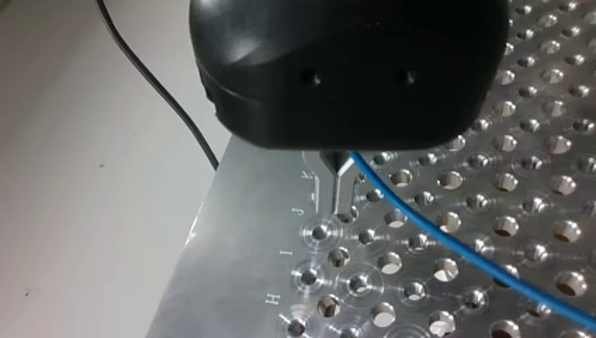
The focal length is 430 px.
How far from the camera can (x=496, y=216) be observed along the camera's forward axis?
0.164m

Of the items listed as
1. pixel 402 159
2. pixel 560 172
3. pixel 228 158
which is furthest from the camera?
pixel 228 158

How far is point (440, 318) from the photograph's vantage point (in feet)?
0.488

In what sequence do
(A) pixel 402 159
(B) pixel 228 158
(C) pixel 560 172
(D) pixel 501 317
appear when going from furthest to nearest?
(B) pixel 228 158, (A) pixel 402 159, (C) pixel 560 172, (D) pixel 501 317

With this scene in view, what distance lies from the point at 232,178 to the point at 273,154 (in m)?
0.023

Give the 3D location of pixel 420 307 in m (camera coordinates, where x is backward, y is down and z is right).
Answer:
(-0.152, 0.044, 0.042)

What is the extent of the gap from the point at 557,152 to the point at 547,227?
0.035 metres

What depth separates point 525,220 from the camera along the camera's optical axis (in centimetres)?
16.0

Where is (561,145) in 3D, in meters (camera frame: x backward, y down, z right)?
(-0.175, -0.015, 0.105)

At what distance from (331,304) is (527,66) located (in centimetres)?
14.6

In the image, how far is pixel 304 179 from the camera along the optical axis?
19.8 cm

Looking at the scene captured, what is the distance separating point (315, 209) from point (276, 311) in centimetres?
4.7

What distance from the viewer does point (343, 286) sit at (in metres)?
0.164

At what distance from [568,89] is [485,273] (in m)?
0.097

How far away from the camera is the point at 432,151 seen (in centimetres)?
18.9

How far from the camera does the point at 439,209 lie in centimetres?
17.2

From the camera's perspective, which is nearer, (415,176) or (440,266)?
(440,266)

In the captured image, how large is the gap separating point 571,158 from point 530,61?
0.196 ft

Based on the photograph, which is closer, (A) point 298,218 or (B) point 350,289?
(B) point 350,289

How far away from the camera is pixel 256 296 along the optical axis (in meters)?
0.171

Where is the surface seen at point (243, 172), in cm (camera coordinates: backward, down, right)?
(-21.1, -0.5, -2.9)

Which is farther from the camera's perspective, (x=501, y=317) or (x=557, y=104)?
(x=557, y=104)

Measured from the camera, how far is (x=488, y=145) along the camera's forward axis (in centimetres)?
18.3
